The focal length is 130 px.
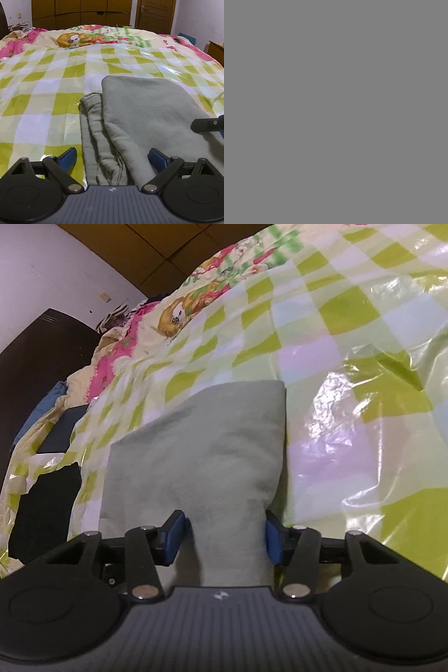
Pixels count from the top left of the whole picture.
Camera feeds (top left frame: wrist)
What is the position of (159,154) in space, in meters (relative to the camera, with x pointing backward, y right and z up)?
(-0.113, 0.046, -0.041)

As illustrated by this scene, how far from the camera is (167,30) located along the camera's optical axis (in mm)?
2402

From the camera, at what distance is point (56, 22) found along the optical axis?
1604 millimetres

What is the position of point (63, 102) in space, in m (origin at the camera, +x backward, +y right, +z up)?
(-0.219, -0.086, 0.018)

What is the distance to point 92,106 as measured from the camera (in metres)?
0.176

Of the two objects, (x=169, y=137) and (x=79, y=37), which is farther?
(x=79, y=37)

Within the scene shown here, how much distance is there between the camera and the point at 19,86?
0.810ft

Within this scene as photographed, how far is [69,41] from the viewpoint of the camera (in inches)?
23.07

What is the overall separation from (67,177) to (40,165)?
33mm

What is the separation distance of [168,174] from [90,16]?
2290mm

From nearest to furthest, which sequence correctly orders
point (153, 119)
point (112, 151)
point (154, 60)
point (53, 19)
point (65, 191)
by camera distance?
1. point (65, 191)
2. point (112, 151)
3. point (153, 119)
4. point (154, 60)
5. point (53, 19)

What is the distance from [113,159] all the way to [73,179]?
67mm

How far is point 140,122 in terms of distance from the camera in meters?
0.157

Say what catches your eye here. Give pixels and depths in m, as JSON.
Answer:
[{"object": "panelled door", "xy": [156, 13], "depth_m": 2.107}, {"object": "brown wooden wardrobe", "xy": [80, 13], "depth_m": 1.597}, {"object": "wide bed", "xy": [46, 107], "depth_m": 0.207}, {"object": "cartoon-print quilt", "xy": [93, 37], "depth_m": 0.597}]

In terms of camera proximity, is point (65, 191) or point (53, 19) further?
point (53, 19)

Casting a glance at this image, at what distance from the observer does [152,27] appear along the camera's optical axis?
233.5cm

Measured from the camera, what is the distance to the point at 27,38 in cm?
72.2

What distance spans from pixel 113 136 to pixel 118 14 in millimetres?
2286
